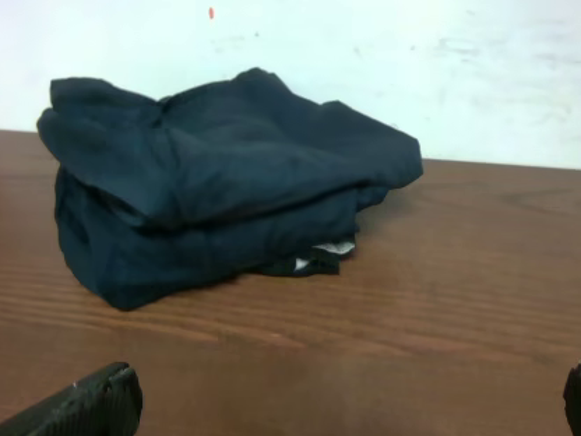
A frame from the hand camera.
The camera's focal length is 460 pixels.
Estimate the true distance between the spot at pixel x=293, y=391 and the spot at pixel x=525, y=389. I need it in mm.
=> 154 mm.
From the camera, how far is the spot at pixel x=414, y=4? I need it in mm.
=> 510 mm.
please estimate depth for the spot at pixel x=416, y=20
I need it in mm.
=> 517 mm.
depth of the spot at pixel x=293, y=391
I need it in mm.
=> 292 mm.
